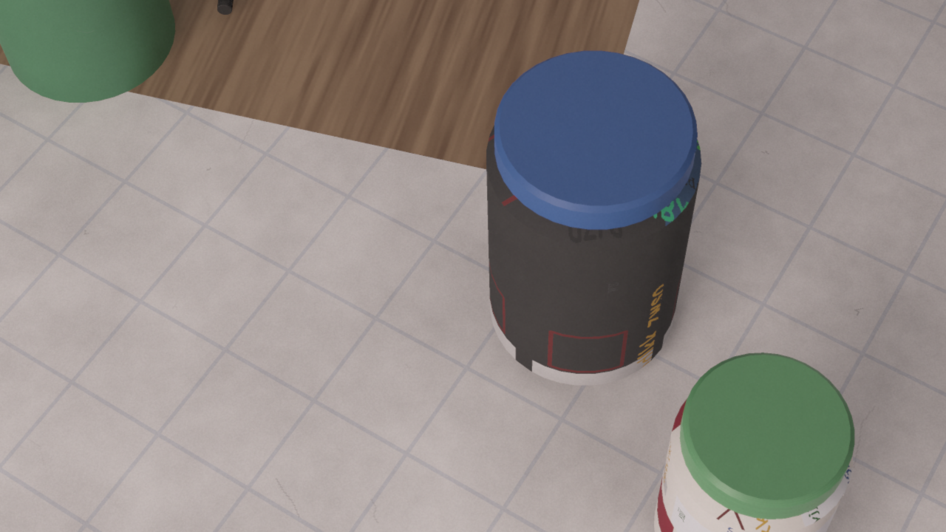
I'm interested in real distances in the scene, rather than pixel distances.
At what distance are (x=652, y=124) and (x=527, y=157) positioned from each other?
5.1 centimetres

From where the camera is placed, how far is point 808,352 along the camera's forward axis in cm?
68.0

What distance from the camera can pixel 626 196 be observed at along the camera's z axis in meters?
0.557

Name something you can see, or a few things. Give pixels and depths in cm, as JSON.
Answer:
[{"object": "jar", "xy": [589, 214], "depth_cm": 55.7}]

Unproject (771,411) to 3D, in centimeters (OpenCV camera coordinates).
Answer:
(11.0, 5.3, 54.9)

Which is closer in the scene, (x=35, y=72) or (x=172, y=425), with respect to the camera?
(x=172, y=425)

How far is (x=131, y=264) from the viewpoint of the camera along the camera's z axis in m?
0.713

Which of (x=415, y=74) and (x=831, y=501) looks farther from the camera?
(x=415, y=74)

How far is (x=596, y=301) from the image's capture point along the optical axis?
23.79 inches

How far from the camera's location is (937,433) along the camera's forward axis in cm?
65.7

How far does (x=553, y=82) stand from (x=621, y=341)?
4.74 inches

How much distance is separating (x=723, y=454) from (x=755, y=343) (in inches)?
5.94

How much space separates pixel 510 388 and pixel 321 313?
0.096 metres

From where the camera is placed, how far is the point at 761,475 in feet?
1.759

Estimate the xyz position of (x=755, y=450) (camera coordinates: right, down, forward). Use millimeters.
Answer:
(102, 67, 541)

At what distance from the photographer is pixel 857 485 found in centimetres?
64.5

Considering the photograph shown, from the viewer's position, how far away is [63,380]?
681 millimetres

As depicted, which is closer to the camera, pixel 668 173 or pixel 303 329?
pixel 668 173
